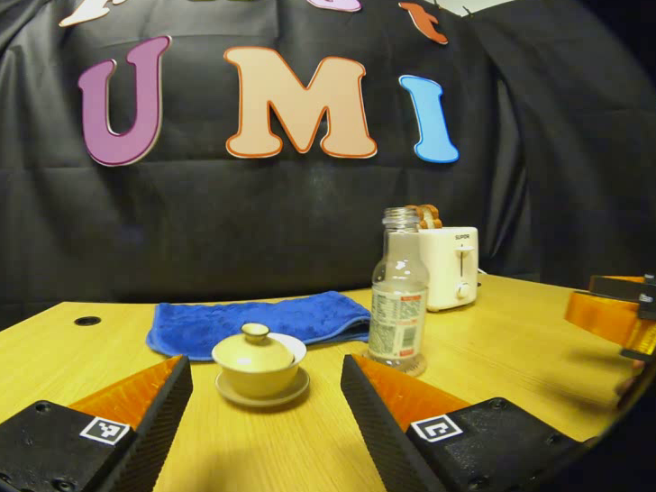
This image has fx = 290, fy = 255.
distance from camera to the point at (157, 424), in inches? Depth: 2.9 in.
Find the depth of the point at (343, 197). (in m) 0.621 m from the camera.
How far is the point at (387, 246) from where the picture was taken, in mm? Depth: 295 mm.
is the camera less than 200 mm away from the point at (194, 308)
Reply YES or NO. NO
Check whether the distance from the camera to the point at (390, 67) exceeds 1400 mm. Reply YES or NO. NO
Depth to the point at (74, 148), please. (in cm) Roughly 40.1 cm from the viewpoint.
